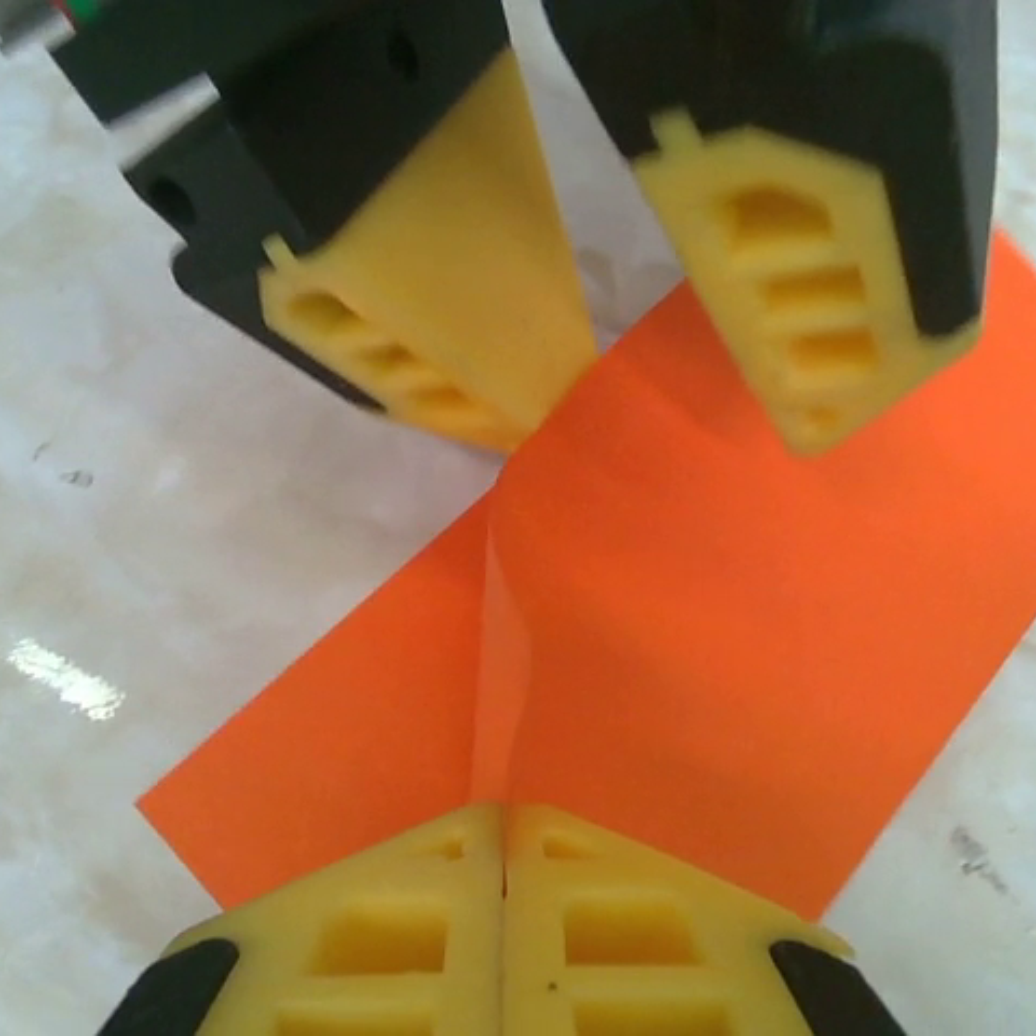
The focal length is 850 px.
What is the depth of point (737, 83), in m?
0.068
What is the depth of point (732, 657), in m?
0.151
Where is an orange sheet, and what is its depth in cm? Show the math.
Location: (730, 642)
Edges: (509, 463), (871, 840)
Apparent span = sqrt((871 - 509)**2 + (840 - 463)**2) = 523 px
True span ~ 9.2 cm
Distance = focal length * true span / apparent span = 850 * 9.2 / 523 = 15.0 cm
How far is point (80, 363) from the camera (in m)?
0.171
